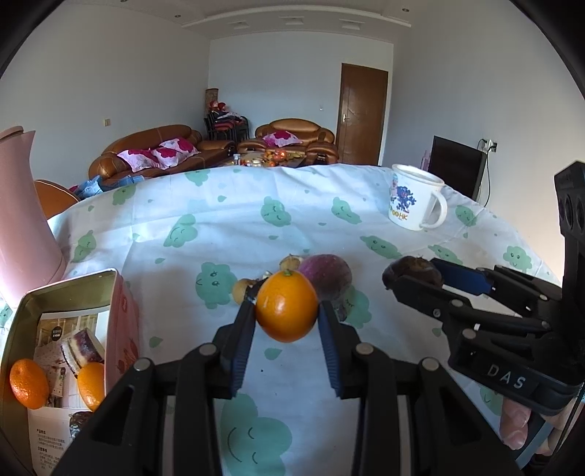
Q: Next, the distance between the surface at <449, 267> and the surface at <389, 121>. I need it in m. Round it.
A: 4.4m.
Q: Is the distance from the camera to the surface at <425, 336> smaller than the distance from the camera to the surface at <449, 267>?
A: No.
Q: How much further away from here is the surface at <389, 121> than the surface at <252, 332>? I need it in m. Round it.
A: 3.2m.
Q: What is the distance between the camera and the surface at <131, 125>? I need it in m. Round it.
A: 2.1m.
Q: What is the depth value of the surface at <255, 113>? I need it in m. Round it.
A: 3.7m.
Q: Along the viewing direction, how far away is the surface at <289, 90>? I need it in m. Round it.
A: 3.3m.
Q: Q: distance between the surface at <289, 90> and the surface at <425, 336>? I need it in m. Round it.
A: 4.4m.
Q: Can you measure the surface at <131, 125> to the surface at <252, 332>? I need it in m. Round it.
A: 3.3m.
